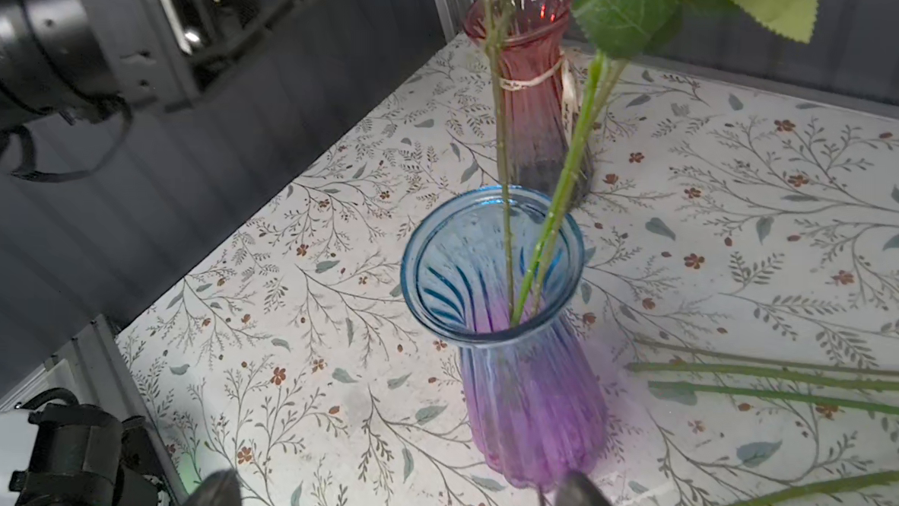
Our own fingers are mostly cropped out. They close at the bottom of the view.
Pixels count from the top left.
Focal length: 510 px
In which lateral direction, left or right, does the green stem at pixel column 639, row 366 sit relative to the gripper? right
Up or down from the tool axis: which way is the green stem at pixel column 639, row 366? down
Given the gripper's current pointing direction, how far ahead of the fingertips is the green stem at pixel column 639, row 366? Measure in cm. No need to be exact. around 26cm
